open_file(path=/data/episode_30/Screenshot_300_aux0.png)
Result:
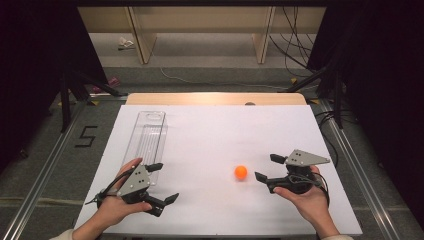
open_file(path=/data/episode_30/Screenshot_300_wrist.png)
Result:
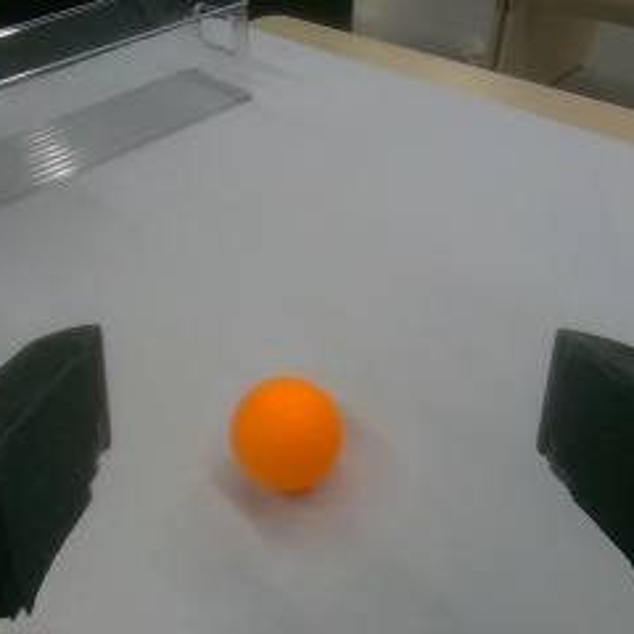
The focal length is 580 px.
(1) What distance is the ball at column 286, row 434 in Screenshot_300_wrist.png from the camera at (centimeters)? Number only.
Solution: 19.3
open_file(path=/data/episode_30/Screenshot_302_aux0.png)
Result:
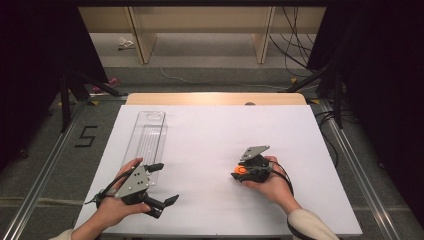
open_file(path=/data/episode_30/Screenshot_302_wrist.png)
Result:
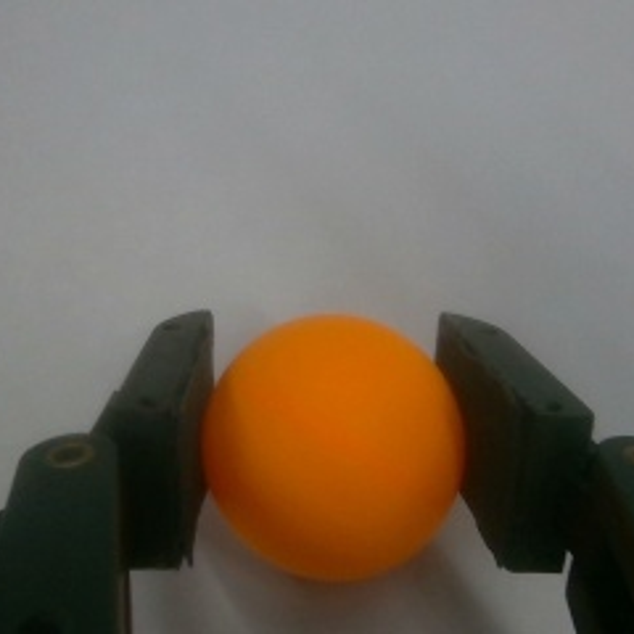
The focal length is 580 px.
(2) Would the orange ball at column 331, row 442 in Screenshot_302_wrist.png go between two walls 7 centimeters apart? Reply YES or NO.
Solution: YES
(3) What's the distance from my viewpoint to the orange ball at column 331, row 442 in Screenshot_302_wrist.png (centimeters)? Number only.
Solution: 6.9
